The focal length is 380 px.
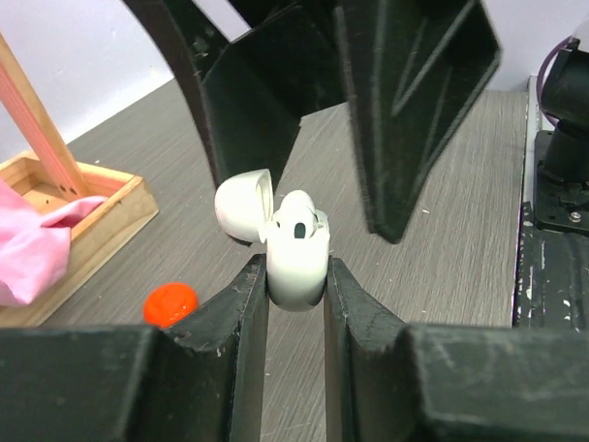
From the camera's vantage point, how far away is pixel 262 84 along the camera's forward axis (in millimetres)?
177

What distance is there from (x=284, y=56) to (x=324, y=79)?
0.02m

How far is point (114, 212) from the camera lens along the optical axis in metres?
0.42

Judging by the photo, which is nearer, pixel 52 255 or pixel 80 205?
pixel 52 255

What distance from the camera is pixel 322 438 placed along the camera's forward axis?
0.871 ft

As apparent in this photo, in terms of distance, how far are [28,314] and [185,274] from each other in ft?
0.48

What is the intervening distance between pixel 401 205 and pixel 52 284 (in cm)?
34.8

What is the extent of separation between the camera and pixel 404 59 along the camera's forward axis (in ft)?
0.37

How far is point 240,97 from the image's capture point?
0.17m

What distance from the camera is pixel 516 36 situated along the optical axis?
63.2 centimetres

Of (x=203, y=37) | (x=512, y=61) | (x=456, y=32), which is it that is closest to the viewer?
(x=456, y=32)

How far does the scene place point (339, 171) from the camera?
1.668 feet

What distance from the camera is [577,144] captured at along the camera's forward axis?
1.289 feet

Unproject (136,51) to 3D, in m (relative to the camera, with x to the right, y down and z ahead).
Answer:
(-0.325, -0.347, 0.777)

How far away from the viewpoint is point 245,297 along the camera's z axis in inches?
3.95

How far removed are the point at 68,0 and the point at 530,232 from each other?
0.78 meters

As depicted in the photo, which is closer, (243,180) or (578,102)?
(243,180)

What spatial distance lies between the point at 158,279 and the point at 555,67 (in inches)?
17.86

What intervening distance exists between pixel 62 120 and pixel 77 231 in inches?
15.40

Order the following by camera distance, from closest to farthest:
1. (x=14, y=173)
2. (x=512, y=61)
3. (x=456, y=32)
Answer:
(x=456, y=32) < (x=14, y=173) < (x=512, y=61)

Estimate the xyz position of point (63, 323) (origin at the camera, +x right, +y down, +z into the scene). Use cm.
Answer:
(-22.3, 9.9, 36.6)

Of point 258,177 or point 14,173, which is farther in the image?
point 14,173

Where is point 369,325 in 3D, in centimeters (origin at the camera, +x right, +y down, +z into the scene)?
(1.6, 2.2, 8.1)
